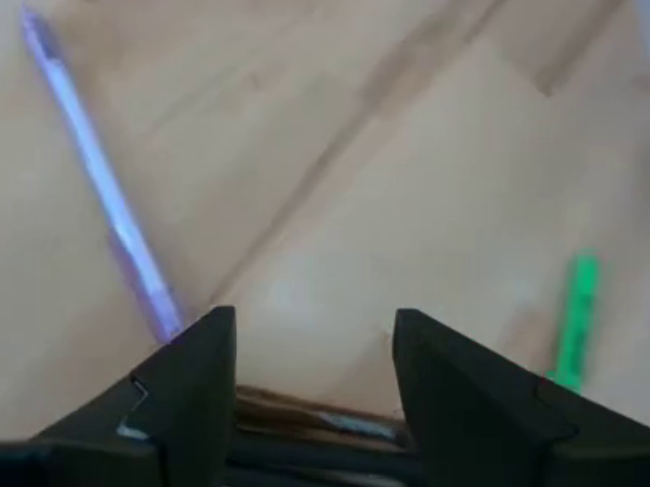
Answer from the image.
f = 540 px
1. If you numbered the purple-pink pen located at column 100, row 183 and the brown pencil located at column 305, row 416 from left to right, which would get number 1: the brown pencil located at column 305, row 416 or the purple-pink pen located at column 100, row 183?
the purple-pink pen
2. Measuring horizontal pixel position from the image's left edge, is the purple-pink pen located at column 100, row 183 nearer to that edge than the brown pencil located at column 305, row 416?
yes
